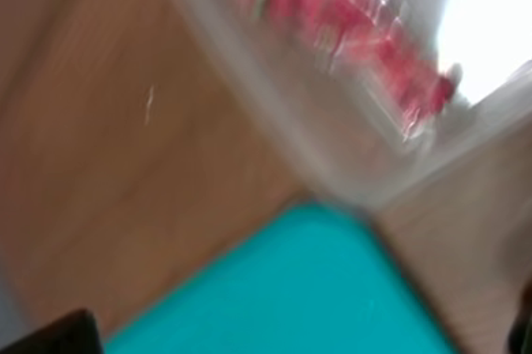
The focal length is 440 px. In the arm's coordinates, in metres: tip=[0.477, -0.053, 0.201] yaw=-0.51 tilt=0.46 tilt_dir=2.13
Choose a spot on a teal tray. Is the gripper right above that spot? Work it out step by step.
Teal tray: pixel (293, 336)
Spot straight below the gripper: (442, 165)
Gap right in the picture ≈ -0.107 m
Gap up in the picture ≈ -0.151 m
Picture right, in the arm's axes = (cos(yaw), sin(yaw)) = (cos(-0.51), sin(-0.51)) = (0.873, -0.488)
Picture up, in the arm's axes = (-sin(yaw), cos(yaw)) = (0.488, 0.873)
Move = gap right × picture right + gap up × picture up = -0.107 × (0.873, -0.488) + (-0.151) × (0.488, 0.873) = (-0.167, -0.080) m
Target = tip + move = (0.477, -0.053) + (-0.167, -0.080) = (0.310, -0.133) m
Length of the move = √((-0.167)² + (-0.080)²) = 0.185 m
Lined up (within 0.02 m)? 0.185 ≥ 0.02, so no
